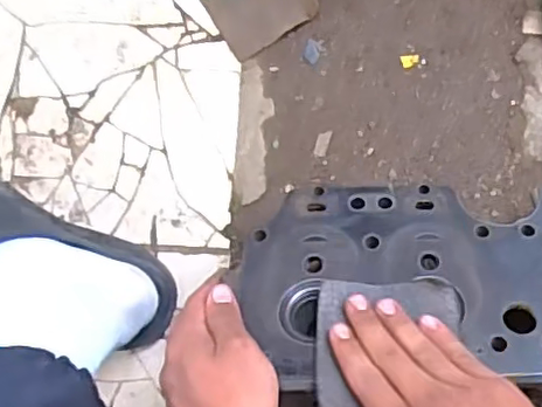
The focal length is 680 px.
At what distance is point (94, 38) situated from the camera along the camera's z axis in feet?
2.230

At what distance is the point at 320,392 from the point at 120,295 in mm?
223

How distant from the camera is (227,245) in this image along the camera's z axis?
0.665 meters

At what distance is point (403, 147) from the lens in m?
0.632

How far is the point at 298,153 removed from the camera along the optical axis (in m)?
0.652

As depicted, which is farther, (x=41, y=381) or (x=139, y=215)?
(x=139, y=215)

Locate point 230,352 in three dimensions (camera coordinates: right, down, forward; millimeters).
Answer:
(-22, 93, 448)

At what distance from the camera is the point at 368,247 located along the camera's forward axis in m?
0.526

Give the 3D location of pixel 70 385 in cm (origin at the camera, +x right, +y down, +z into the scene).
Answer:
(-13.3, 12.4, 51.7)

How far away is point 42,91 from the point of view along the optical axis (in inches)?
27.27

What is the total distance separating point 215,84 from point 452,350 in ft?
1.141

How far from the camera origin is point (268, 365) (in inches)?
17.67

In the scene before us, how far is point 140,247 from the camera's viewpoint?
675mm

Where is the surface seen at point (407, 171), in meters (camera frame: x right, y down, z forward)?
(0.129, -0.030, 0.632)

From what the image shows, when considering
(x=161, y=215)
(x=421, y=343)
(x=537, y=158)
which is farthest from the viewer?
(x=161, y=215)

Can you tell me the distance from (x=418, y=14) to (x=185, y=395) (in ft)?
1.304

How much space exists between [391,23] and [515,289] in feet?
0.942

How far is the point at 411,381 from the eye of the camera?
16.68 inches

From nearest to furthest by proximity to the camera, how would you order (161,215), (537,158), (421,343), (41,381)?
(421,343) → (41,381) → (537,158) → (161,215)

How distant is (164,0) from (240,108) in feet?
0.412

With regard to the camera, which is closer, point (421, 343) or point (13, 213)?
point (421, 343)

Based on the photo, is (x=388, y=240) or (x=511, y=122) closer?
(x=388, y=240)

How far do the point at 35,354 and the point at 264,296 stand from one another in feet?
0.522
